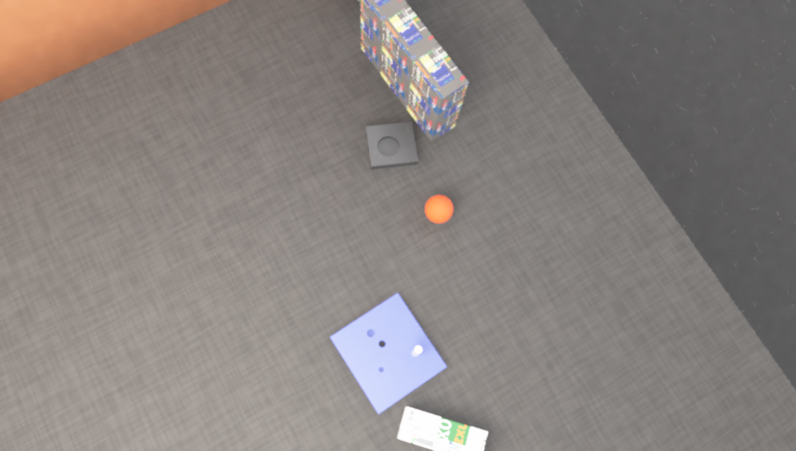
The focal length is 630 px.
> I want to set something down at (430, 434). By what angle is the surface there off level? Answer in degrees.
0
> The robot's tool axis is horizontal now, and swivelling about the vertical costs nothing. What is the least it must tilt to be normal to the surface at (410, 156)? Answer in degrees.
89
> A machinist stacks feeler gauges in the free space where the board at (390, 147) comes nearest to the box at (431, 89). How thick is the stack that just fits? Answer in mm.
8
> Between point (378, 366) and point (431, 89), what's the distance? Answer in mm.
375
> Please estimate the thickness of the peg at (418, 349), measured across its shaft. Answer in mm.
9
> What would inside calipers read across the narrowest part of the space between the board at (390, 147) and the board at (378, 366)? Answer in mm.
188
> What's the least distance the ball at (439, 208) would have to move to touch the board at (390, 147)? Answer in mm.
61
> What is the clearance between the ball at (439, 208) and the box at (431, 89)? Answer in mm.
93
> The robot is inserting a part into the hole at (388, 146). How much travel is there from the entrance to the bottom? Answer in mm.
7
